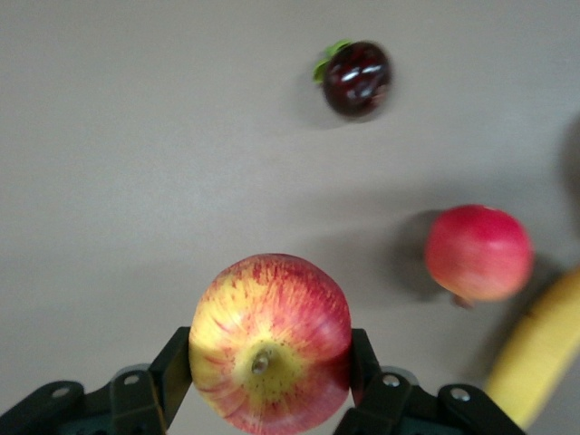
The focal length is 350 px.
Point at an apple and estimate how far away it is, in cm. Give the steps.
Position in the image: (270, 333)
Edge pixels: (189, 344), (350, 344)
Span in the image = 350 - 189 = 161 px
Physical span: about 6.4 cm
Depth = focal length * physical span / span in the image = 350 * 6.4 / 161 = 13.9 cm
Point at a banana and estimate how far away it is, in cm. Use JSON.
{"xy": [542, 346], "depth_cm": 30.0}
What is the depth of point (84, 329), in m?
0.37
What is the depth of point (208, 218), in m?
0.35
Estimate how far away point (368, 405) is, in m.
0.10
